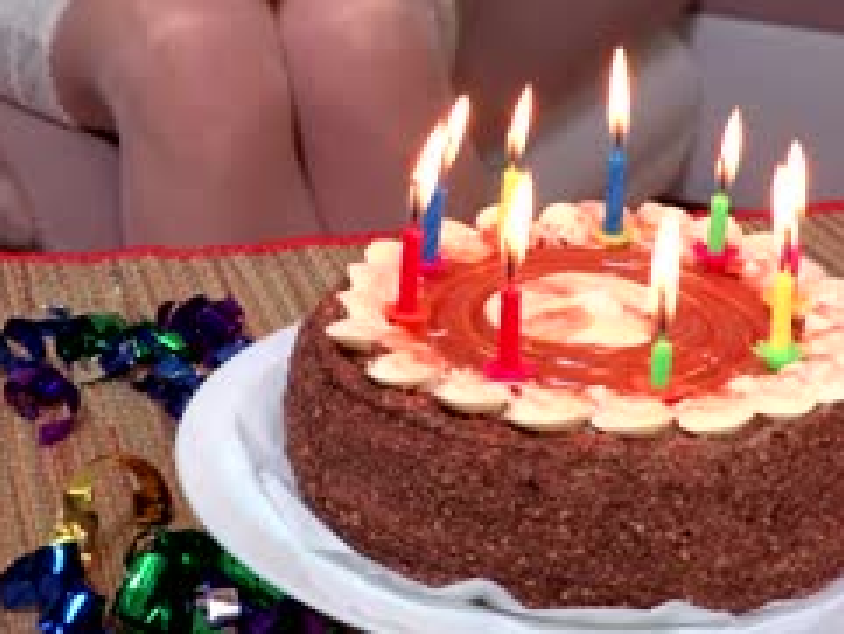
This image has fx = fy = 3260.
Prompt: Where along the depth axis is the birthday cake near [593, 422], counting from the camera?
Response: Approx. 1.055 meters

Prompt: how far the birthday cake near [593, 422] from the spot at [450, 394]
Response: Approx. 0.048 meters

Prompt: Tell which is farther away: the red candle near [414, 232] or the spot at [828, 229].
Response: The spot at [828, 229]

